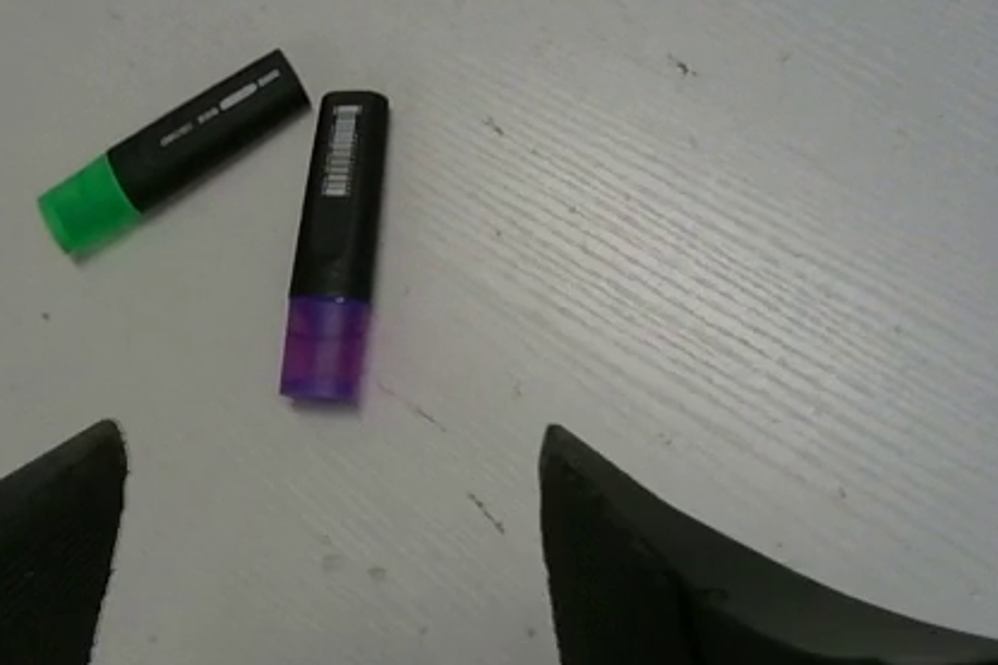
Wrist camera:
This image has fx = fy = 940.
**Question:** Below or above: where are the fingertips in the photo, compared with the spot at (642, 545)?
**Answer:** Above

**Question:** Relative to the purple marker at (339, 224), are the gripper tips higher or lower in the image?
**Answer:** Lower

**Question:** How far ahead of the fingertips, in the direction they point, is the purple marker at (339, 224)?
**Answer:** Approximately 14.1 centimeters

